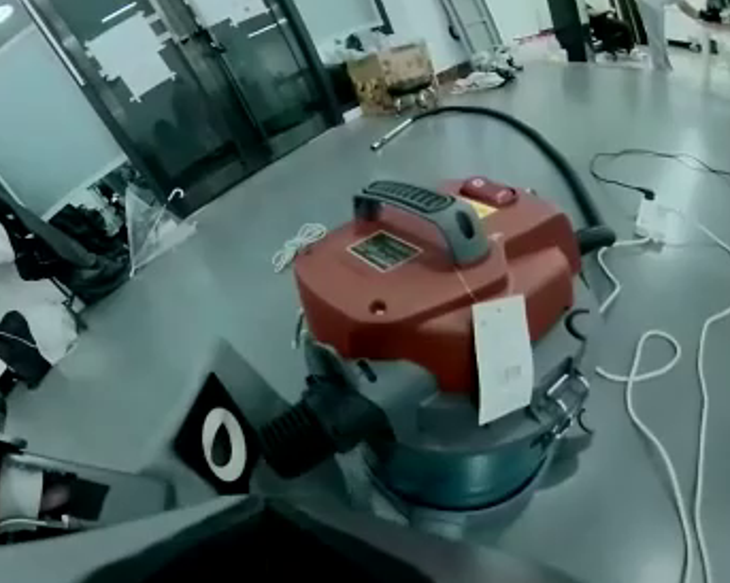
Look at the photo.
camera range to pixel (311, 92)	8.3ft.
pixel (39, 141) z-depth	4.6ft.
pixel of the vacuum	(448, 307)
